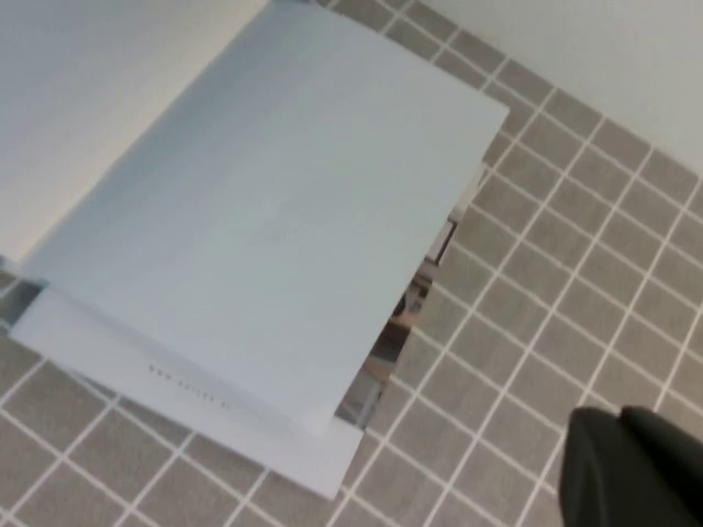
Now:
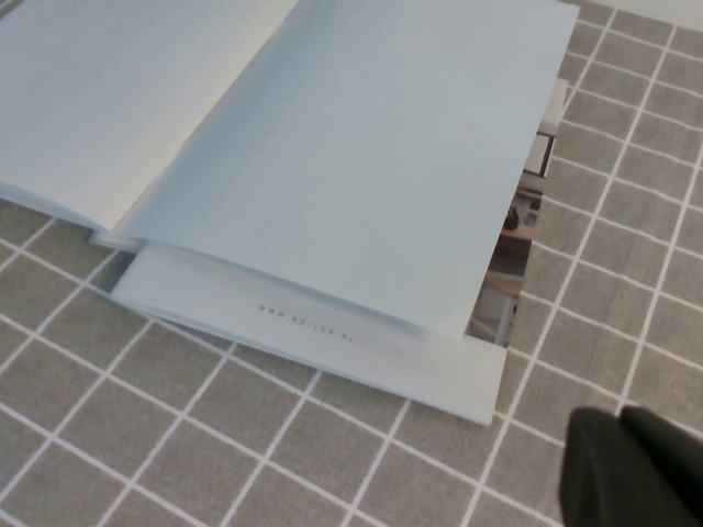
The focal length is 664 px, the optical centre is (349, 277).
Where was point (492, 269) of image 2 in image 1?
[370, 355]
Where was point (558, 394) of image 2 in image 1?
[397, 476]
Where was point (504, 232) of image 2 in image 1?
[390, 319]
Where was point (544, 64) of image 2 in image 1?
[461, 159]
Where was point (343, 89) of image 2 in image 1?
[271, 145]
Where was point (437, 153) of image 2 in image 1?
[343, 237]
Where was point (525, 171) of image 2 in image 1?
[425, 259]
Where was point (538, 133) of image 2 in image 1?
[447, 220]
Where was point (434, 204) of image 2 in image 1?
[328, 292]
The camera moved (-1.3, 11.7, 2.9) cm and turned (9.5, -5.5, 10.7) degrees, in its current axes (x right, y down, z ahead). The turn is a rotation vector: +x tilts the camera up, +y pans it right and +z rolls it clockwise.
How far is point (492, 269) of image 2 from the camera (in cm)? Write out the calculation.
Same point in image 1: (370, 355)
Lens distortion: small
Without the rotation = (370, 355) rotated by (-9.5, 5.5, -10.7) degrees = (461, 459)
Disparity in y = 459 - 269 = 190 px
Pixels from centre = 459 - 277 = 182 px
Depth = (focal length * move down - pixels from centre * move ahead) / disparity = (664 * 11.7 - 182 * 2.9) / 190 = (7768.8 - 527.8) / 190 = 7241 / 190 = 38.1 cm
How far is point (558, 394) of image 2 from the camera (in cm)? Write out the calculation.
Same point in image 1: (397, 476)
Lens distortion: small
Without the rotation = (397, 476) rotated by (-9.5, 5.5, -10.7) degrees = (517, 587)
Disparity in y = 587 - 394 = 193 px
Pixels from centre = 587 - 277 = 310 px
Depth = (focal length * move down - pixels from centre * move ahead) / disparity = (664 * 11.7 - 310 * 2.9) / 193 = (7768.8 - 899) / 193 = 6869.8 / 193 = 35.6 cm
